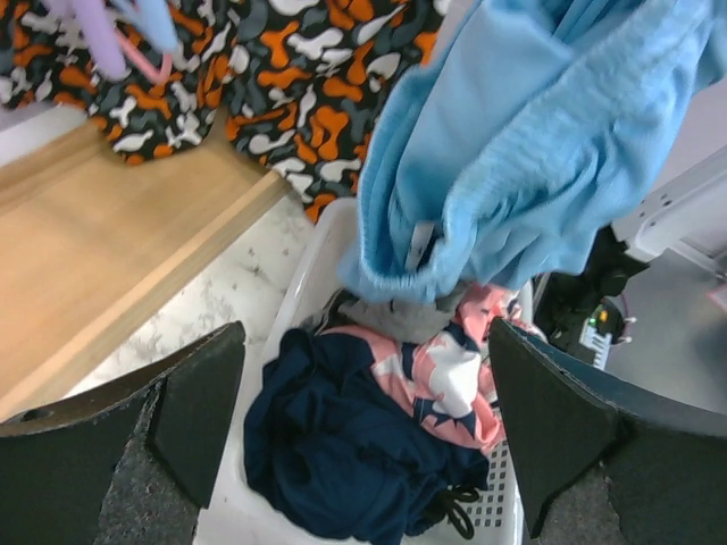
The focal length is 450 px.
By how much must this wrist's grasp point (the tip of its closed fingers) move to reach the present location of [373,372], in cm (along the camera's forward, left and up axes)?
(26.5, -0.5, -7.3)

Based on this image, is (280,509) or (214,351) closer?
(214,351)

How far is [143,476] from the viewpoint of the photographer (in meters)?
0.084

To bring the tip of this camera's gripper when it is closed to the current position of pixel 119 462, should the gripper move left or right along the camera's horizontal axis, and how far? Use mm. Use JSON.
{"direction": "left", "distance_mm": 41}

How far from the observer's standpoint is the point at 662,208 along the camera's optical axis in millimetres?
496

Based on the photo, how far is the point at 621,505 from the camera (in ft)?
0.232

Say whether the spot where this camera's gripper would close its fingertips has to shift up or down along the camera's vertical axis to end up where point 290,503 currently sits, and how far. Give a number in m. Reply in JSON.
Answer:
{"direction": "down", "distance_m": 0.148}

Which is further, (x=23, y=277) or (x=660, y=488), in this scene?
(x=23, y=277)

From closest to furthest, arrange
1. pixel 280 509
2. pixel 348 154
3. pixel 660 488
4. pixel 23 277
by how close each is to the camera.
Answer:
pixel 660 488, pixel 280 509, pixel 23 277, pixel 348 154

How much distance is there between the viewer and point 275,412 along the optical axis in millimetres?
369

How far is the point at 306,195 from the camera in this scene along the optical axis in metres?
0.595

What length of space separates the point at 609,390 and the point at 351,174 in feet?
1.783

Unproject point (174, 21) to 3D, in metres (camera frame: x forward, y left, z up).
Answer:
(0.573, 0.254, 0.330)

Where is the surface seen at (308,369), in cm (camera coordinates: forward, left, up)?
(39.4, 5.4, -8.4)

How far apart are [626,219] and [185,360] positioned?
0.561 m

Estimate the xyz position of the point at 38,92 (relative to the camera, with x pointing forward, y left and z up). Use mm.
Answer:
(601, 453, 248)

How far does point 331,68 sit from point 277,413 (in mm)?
404

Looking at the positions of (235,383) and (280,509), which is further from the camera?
(280,509)

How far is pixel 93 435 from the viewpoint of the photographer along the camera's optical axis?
0.069 metres

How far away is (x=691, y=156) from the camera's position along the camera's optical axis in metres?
0.733

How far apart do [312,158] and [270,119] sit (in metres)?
0.080

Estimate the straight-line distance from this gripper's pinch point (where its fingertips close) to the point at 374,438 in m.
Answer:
0.241

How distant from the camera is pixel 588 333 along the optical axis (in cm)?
65.2

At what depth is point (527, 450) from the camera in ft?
0.368

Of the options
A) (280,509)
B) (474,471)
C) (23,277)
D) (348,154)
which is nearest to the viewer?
(280,509)

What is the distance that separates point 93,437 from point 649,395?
0.325 ft
